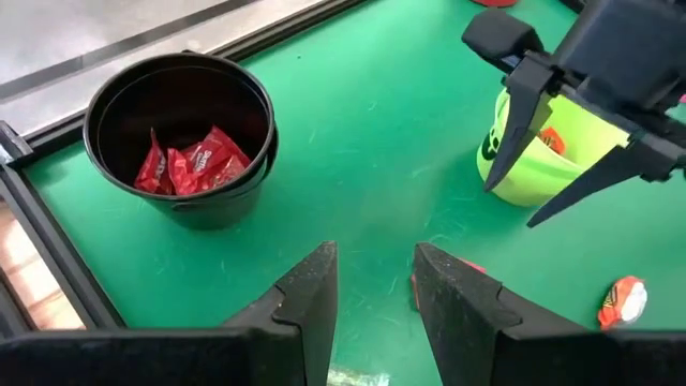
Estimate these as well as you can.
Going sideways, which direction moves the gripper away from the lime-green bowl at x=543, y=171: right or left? left
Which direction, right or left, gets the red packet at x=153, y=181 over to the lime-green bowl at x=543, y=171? right
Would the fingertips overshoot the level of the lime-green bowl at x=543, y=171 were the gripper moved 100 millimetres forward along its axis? no
